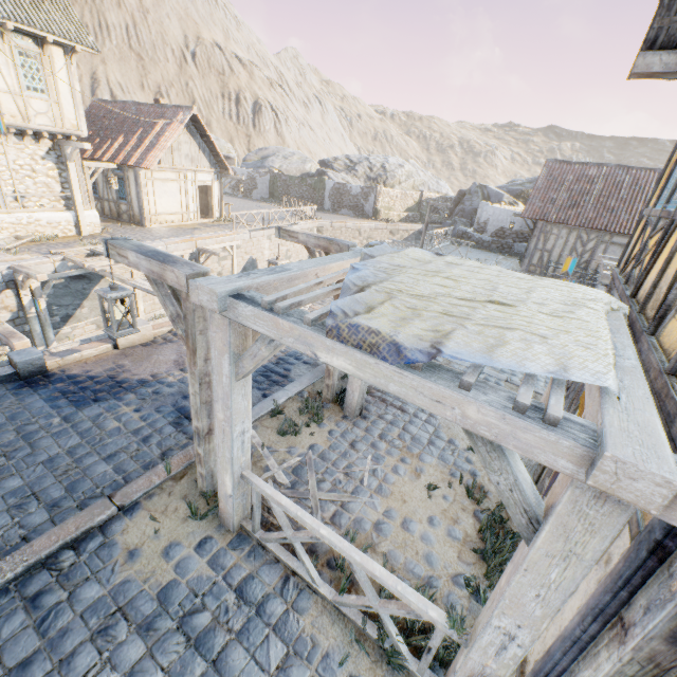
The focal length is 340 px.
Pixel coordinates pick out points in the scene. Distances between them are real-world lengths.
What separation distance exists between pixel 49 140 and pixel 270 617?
18372 mm

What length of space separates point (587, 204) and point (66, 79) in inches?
949

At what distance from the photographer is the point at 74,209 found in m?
14.8

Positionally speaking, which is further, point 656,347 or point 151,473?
point 151,473

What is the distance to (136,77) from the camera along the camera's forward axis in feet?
177

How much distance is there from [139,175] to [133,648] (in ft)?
65.0

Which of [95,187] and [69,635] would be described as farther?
[95,187]

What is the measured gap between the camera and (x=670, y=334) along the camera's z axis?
2385 mm

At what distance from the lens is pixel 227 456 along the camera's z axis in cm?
352

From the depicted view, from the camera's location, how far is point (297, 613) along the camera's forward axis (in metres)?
3.37

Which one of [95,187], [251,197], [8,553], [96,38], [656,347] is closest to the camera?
[656,347]

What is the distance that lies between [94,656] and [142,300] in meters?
14.5

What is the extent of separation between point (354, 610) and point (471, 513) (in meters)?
2.12

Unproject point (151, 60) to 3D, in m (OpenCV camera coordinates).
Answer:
(-31.21, -46.42, 56.59)

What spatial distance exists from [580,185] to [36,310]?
25.3 m

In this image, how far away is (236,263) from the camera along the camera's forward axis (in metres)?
20.2

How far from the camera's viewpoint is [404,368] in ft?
6.57

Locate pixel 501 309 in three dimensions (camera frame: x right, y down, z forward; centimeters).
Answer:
(133, -24, 275)

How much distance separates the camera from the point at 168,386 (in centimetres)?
633

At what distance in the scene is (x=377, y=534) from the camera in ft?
13.8

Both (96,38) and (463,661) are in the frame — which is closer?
(463,661)

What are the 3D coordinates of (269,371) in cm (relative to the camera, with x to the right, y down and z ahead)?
(-147, 71, 718)

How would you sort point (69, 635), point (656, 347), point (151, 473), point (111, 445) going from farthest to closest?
point (111, 445), point (151, 473), point (69, 635), point (656, 347)
